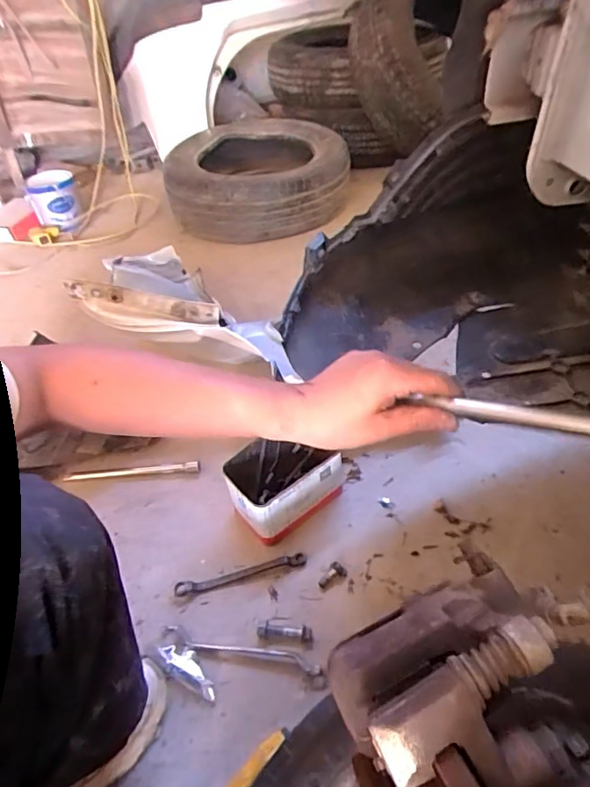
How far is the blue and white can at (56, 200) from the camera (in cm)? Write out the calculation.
Edge pixels: (62, 169), (62, 231)
True size parallel to the image plane ≈ 20.2 cm
Size in the image = 231 - 169 = 62 px
Focal length ≈ 510 px
Depth = focal length · true size / size in the image = 510 · 20.2 / 62 = 166.2 cm
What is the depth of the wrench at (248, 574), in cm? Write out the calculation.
Edge pixels: (173, 592), (306, 558)
True size parallel to the image plane ≈ 20.2 cm
Size in the image = √((306 - 173)² + (592 - 558)²) = 137 px
Depth = focal length · true size / size in the image = 510 · 20.2 / 137 = 75.2 cm
